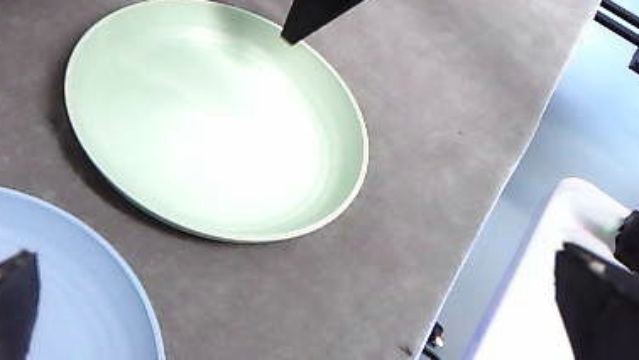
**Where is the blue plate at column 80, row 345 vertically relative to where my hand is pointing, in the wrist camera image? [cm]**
down by 16.6

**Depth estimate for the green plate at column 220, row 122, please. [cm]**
51.3

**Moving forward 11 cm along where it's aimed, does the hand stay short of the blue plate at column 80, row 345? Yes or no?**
yes

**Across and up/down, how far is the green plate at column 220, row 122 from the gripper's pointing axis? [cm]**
left by 5.2 and down by 11.1

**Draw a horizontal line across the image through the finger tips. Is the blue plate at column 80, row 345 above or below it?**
below

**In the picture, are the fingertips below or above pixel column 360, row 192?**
below

